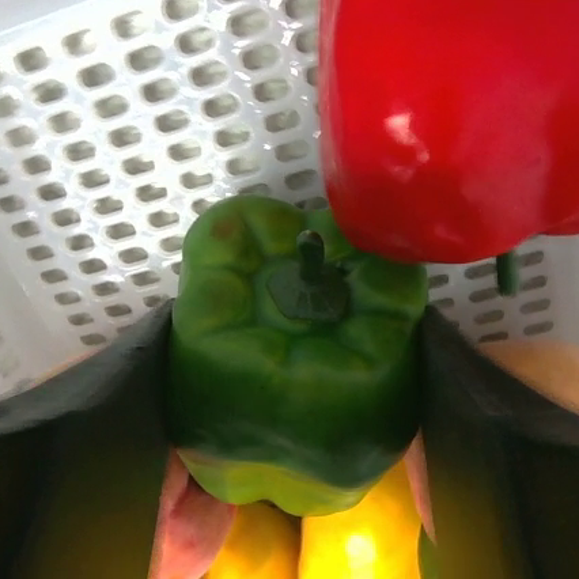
Looking at the green pepper at (294, 396) and the basket, the one further back is the basket.
The span of the green pepper at (294, 396) from edge to edge is 5.3 centimeters.
